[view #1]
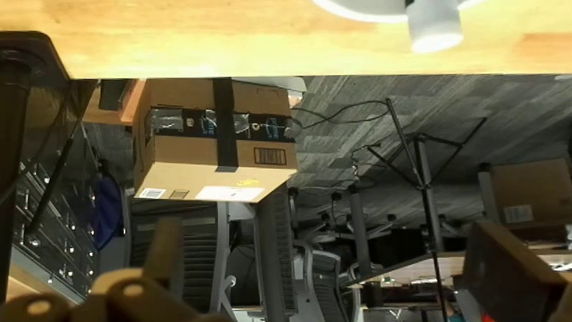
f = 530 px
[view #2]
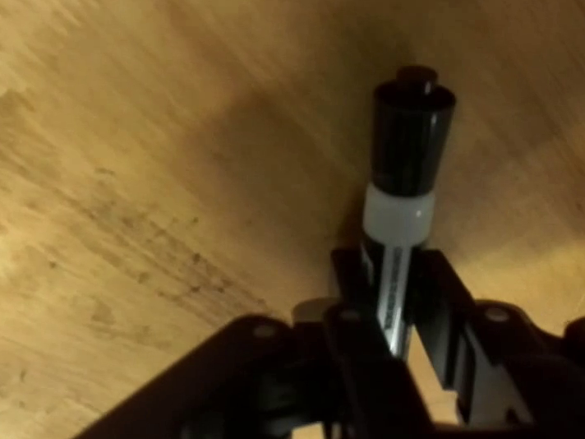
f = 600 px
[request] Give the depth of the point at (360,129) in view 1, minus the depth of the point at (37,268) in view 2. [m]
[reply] 2.76 meters.
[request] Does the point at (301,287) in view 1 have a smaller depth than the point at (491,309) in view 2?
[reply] No.
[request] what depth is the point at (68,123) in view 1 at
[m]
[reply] 1.78 meters.
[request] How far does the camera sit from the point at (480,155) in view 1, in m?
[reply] 3.48 meters.
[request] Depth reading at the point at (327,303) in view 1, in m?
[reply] 3.70 meters.
